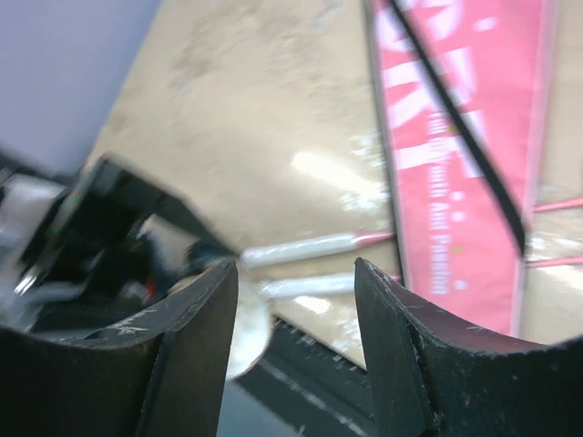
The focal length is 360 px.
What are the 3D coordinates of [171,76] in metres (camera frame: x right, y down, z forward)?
(-0.231, -0.270, 0.647)

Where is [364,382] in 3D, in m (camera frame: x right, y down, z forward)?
(0.081, 0.196, 0.440)

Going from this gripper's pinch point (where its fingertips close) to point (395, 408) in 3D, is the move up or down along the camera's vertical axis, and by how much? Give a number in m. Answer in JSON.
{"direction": "down", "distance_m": 0.027}

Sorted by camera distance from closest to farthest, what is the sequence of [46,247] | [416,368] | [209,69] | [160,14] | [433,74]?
[416,368] < [46,247] < [433,74] < [209,69] < [160,14]

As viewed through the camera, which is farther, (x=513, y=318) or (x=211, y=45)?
(x=211, y=45)

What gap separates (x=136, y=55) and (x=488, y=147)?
67.0 centimetres

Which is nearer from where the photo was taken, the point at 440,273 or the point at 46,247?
the point at 46,247

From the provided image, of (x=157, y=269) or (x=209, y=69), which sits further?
(x=209, y=69)

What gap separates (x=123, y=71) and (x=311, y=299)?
1.931ft

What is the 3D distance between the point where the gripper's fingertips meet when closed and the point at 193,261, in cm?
11.7

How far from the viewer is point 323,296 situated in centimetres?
48.0

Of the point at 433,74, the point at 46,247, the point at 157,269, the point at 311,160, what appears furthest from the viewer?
the point at 311,160

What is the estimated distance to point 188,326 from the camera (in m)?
0.082

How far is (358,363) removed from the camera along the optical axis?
1.478 ft

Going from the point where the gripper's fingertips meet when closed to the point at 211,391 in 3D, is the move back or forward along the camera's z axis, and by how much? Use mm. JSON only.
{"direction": "back", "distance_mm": 47}

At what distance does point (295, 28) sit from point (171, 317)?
585mm

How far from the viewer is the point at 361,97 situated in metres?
0.505

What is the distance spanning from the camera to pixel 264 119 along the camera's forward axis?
559 millimetres

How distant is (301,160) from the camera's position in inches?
20.65

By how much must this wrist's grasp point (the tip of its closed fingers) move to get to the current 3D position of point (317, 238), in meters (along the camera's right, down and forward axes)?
(0.026, 0.002, 0.330)

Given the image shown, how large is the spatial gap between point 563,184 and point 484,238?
114 millimetres

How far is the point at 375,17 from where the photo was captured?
0.497 m

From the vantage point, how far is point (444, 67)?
17.70 inches

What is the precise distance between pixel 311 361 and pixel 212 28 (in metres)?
0.577

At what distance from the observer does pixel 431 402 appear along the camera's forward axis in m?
0.065

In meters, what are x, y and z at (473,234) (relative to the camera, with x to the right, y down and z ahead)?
(0.193, 0.011, 0.395)

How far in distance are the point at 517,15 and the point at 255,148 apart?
0.379 meters
